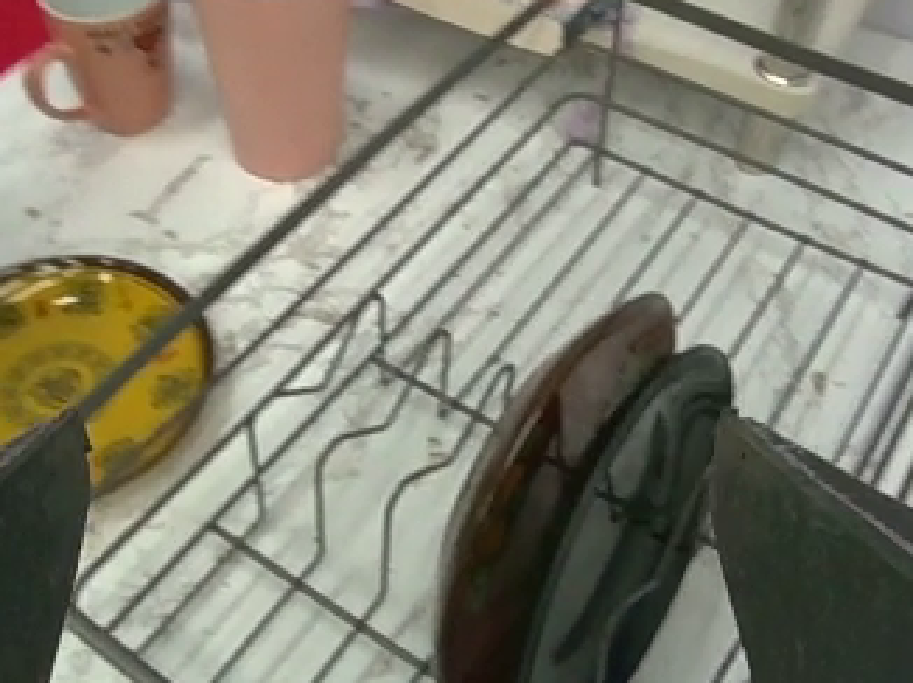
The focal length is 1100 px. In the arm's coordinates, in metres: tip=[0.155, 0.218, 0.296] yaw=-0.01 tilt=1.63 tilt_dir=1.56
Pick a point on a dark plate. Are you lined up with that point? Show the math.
Dark plate: at (505, 527)
Spot straight below the gripper: below the picture
Offset right in the picture ≈ 0.029 m
Offset up in the picture ≈ 0.083 m
Picture right, in the arm's axes = (cos(yaw), sin(yaw)) = (cos(-0.01), sin(-0.01)) = (1.000, -0.010)
Picture up, in the arm's axes = (-sin(yaw), cos(yaw)) = (0.010, 1.000)
Move = offset right × picture right + offset up × picture up = 0.029 × (1.000, -0.010) + 0.083 × (0.010, 1.000) = (0.030, 0.083) m
Target = tip + move = (0.155, 0.218) + (0.030, 0.083) = (0.185, 0.301) m
Length of the move = √(0.030² + 0.083²) = 0.088 m
Lined up (within 0.02 m)? 0.088 ≥ 0.02, so no
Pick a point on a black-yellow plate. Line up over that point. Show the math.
Black-yellow plate: at (12, 351)
Spot straight below the gripper: below the picture
Offset right in the picture ≈ -0.190 m
Offset up in the picture ≈ 0.257 m
Picture right, in the arm's axes = (cos(yaw), sin(yaw)) = (cos(-0.01), sin(-0.01)) = (1.000, -0.010)
Picture up, in the arm's axes = (-sin(yaw), cos(yaw)) = (0.010, 1.000)
Move = offset right × picture right + offset up × picture up = -0.190 × (1.000, -0.010) + 0.257 × (0.010, 1.000) = (-0.187, 0.259) m
Target = tip + move = (0.155, 0.218) + (-0.187, 0.259) = (-0.032, 0.477) m
Length of the move = √((-0.187)² + 0.259²) = 0.319 m
Lined up already (within 0.02 m)? 0.319 ≥ 0.02, so no
